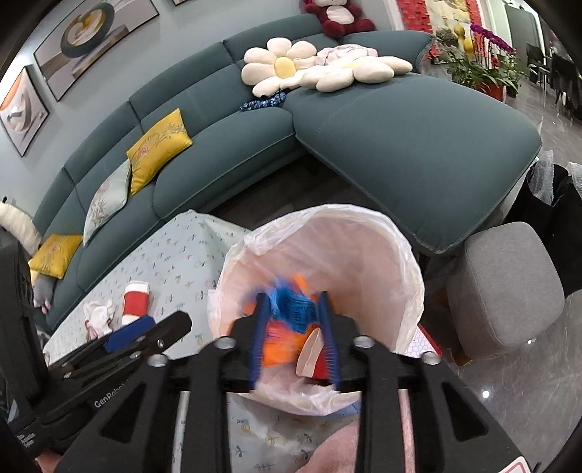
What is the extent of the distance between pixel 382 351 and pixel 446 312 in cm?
65.8

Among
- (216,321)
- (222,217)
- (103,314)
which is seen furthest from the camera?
(222,217)

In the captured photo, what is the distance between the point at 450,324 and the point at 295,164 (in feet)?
3.598

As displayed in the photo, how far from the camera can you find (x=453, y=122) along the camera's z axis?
16.56 inches

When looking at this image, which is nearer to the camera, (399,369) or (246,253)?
(399,369)

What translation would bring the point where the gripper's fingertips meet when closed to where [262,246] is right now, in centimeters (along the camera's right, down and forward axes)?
(-4.3, -3.4, 18.6)

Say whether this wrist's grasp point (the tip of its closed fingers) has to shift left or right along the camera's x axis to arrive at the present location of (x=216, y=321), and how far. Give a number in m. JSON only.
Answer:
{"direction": "left", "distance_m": 0.093}

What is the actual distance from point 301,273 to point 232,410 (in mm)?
242

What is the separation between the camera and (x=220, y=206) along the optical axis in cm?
122.9

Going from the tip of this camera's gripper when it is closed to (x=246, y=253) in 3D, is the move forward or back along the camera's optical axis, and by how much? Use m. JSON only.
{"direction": "forward", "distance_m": 0.183}

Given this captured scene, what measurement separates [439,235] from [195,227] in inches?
19.45

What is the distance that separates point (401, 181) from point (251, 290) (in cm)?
36.7

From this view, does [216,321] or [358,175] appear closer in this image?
[216,321]

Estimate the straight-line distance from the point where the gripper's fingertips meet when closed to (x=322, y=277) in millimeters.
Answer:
270

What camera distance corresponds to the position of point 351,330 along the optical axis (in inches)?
3.53

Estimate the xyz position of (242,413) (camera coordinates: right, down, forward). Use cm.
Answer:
(-5.8, 19.3, 20.0)

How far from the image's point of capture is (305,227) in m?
0.312

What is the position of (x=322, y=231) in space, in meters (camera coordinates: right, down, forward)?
(0.043, -0.018, 0.322)

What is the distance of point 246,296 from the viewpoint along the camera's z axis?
0.320 m

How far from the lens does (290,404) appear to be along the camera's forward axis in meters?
0.171

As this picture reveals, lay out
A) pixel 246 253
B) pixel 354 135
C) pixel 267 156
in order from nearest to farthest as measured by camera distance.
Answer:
pixel 246 253
pixel 354 135
pixel 267 156

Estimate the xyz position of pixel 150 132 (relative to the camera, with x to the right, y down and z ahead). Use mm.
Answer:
(-804, -631, 973)

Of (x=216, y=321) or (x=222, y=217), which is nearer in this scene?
(x=216, y=321)

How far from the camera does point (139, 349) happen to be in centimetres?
9.7

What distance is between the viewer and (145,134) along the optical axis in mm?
1008

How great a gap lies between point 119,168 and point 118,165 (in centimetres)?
12.3

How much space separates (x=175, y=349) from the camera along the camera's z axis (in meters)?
0.283
